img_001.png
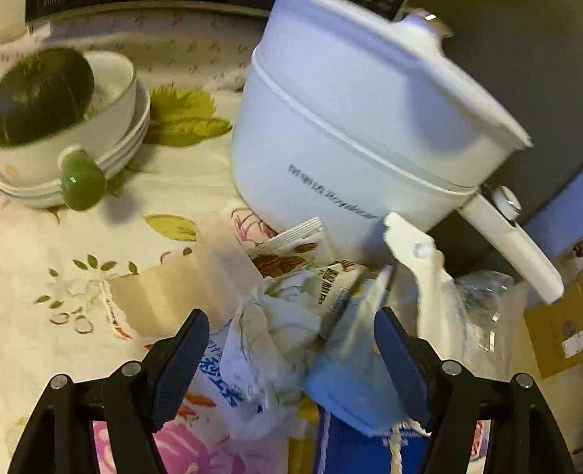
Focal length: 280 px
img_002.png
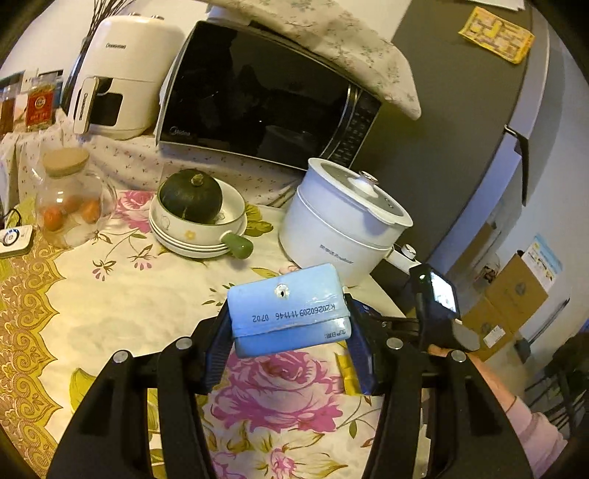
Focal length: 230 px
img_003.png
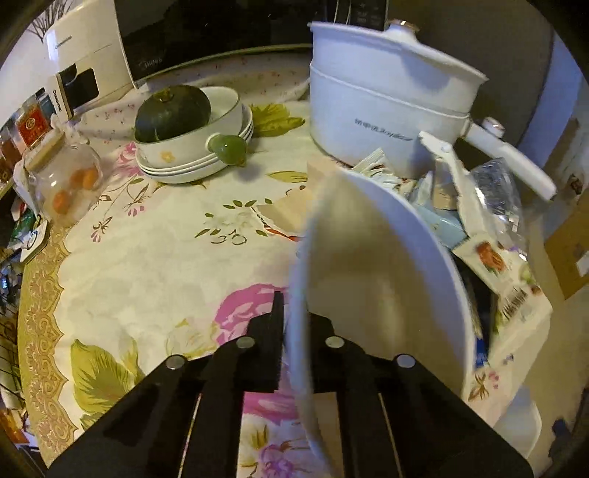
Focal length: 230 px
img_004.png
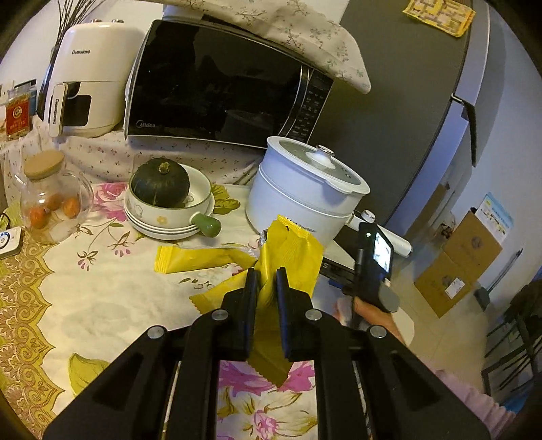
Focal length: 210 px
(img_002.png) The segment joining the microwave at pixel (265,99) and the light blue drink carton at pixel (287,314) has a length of 40.4 centimeters.
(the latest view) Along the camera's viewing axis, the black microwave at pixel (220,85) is 34.2 centimeters out.
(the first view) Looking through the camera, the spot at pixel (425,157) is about 13.3 centimeters away.
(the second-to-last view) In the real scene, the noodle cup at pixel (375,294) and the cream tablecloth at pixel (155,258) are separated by 21.2 centimeters, point to point.
